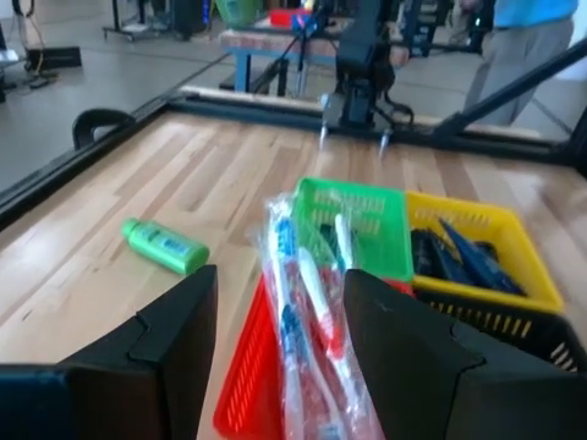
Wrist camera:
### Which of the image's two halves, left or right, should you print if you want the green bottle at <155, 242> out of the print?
right

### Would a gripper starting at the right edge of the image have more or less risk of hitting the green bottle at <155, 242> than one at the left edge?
less

